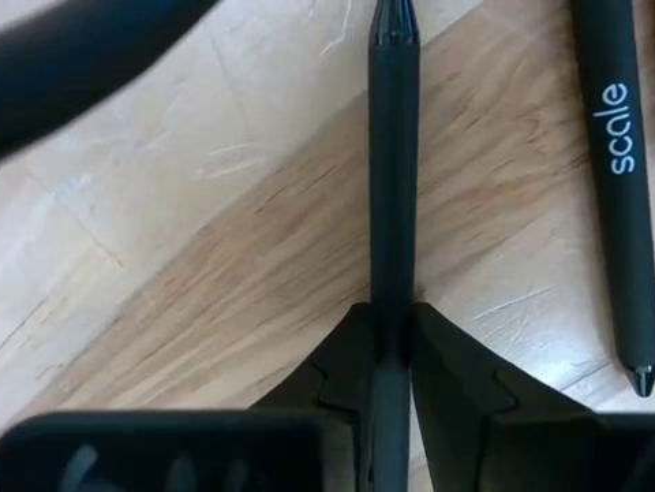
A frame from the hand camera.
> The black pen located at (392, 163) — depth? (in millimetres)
about 87 millimetres
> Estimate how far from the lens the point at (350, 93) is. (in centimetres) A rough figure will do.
about 9 centimetres
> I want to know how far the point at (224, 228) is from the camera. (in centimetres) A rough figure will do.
about 10 centimetres
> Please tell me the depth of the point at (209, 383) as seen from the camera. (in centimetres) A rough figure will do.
about 11 centimetres
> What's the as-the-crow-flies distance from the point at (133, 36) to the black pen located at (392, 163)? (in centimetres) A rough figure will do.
about 5 centimetres
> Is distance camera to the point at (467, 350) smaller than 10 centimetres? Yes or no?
yes
